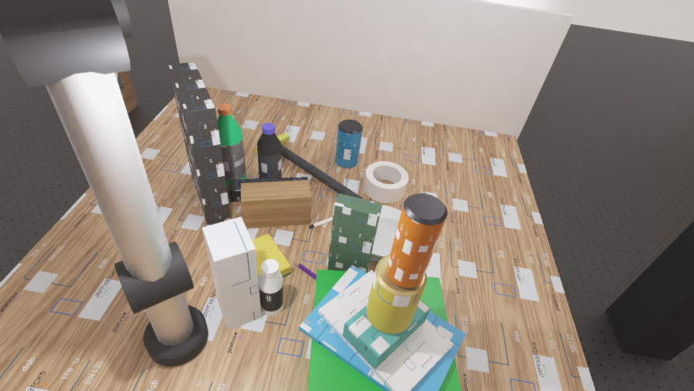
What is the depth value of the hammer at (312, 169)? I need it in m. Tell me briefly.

Roughly 1.064 meters.

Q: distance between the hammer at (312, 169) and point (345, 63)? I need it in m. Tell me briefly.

I'd say 0.396 meters.

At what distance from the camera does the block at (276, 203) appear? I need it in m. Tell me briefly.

Maybe 0.884 meters.

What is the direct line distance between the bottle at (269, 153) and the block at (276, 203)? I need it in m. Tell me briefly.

That's roughly 0.145 meters.

